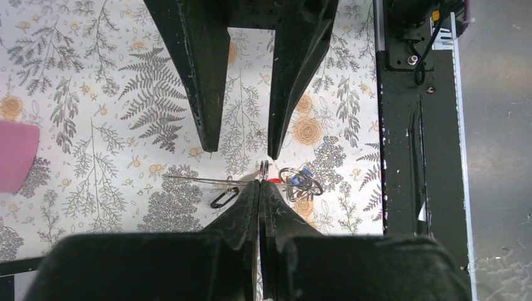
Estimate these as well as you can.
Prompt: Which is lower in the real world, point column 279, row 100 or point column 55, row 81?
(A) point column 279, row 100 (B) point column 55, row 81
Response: B

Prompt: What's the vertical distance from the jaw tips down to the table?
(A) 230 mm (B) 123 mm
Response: A

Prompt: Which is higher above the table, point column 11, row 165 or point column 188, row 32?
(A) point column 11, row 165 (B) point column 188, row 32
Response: B

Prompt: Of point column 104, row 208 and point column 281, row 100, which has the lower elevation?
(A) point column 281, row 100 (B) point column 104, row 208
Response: B

